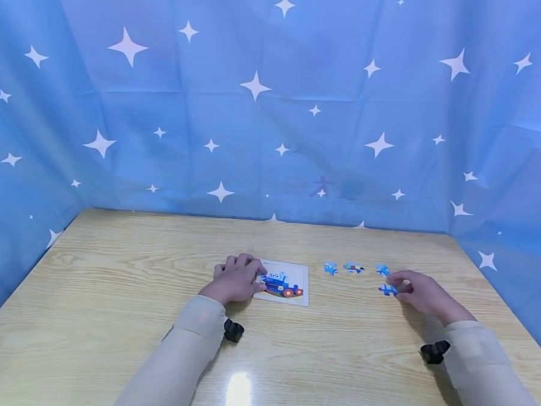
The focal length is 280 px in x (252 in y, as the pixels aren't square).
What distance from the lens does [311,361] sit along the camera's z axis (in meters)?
0.478

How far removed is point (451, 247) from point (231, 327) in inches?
24.31

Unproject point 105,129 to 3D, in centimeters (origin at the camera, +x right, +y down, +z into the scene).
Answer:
(-32.5, -16.1, 54.5)

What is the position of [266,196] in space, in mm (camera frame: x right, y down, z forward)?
(-10, -19, 722)

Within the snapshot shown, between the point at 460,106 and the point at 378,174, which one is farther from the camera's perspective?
the point at 378,174

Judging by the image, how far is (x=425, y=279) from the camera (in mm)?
561

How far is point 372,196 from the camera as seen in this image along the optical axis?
0.732 m

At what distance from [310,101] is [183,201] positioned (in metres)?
0.393

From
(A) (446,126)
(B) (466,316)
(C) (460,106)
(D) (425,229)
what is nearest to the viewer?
(B) (466,316)

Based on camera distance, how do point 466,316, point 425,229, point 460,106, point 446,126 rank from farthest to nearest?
point 425,229 > point 446,126 > point 460,106 > point 466,316

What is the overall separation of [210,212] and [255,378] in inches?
16.28

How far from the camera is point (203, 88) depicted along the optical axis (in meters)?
0.564

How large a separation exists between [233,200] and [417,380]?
0.526m

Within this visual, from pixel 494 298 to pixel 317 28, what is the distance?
0.710m

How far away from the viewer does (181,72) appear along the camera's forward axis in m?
0.538

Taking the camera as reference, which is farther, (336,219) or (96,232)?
(336,219)

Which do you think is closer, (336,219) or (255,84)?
(255,84)

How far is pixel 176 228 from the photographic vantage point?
2.252ft

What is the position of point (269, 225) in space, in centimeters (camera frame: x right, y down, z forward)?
(-0.3, 6.6, 73.8)

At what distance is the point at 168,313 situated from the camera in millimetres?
510

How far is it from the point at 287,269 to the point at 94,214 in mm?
502

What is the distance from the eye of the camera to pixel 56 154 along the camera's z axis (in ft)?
1.808

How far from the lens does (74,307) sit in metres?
0.490
